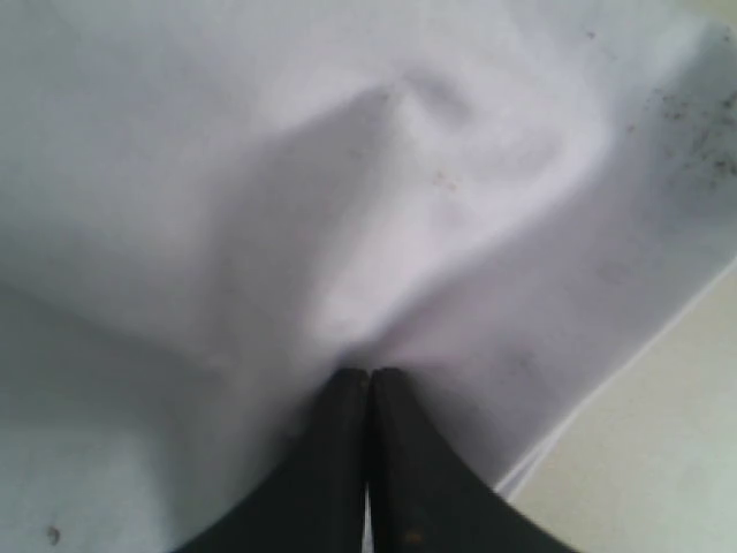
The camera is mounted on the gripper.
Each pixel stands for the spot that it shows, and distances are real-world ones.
the spot at x=652, y=434 to the spot at x=724, y=368 dist: 24 mm.
the spot at x=420, y=459 to the spot at x=538, y=494 dist: 71 mm.
real distance the spot at x=598, y=495 to the spot at x=440, y=533: 92 mm.
farthest of the spot at x=420, y=459 and the spot at x=652, y=434: The spot at x=652, y=434.
